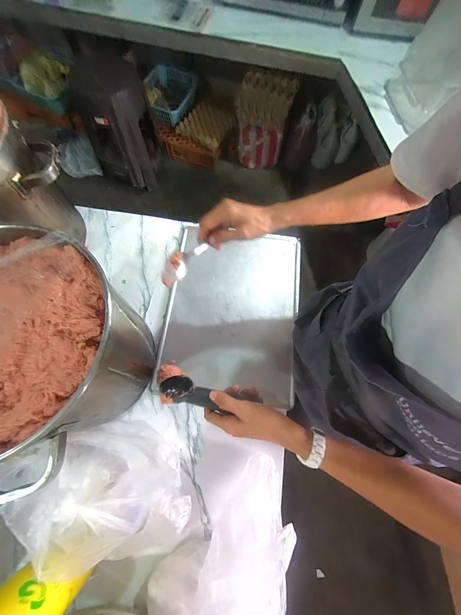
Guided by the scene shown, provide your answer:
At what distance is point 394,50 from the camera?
42.59 inches

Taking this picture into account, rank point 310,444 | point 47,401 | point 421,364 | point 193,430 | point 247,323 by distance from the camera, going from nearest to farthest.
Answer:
point 421,364 < point 47,401 < point 310,444 < point 193,430 < point 247,323

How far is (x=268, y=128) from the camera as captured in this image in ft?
4.846

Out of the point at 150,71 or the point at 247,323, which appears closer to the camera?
the point at 247,323

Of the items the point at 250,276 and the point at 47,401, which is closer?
the point at 47,401

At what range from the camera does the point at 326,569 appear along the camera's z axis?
1.076m

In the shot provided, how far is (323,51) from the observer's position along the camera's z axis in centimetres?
108.1

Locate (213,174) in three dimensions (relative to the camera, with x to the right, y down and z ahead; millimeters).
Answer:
(-120, -909, 1657)

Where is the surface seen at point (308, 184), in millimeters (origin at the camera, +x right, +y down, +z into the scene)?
(601, -952, 1876)

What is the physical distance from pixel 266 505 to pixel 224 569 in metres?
0.110

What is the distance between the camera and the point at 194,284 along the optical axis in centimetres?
62.5

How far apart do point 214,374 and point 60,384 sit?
0.345 meters

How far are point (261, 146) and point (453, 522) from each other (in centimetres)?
182.7

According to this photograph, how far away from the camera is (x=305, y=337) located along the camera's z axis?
19.52 inches

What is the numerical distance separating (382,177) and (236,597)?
63.7cm

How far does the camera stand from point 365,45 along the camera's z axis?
1.089 meters

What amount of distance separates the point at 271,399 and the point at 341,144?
1785mm

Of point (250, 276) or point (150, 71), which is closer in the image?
point (250, 276)

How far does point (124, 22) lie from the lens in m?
1.131

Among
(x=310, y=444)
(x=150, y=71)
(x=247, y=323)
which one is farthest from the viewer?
(x=150, y=71)

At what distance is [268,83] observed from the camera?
1.315 m

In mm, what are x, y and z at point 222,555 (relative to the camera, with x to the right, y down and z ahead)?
(-11, 356, 347)

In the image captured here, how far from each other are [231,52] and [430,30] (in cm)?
74.9
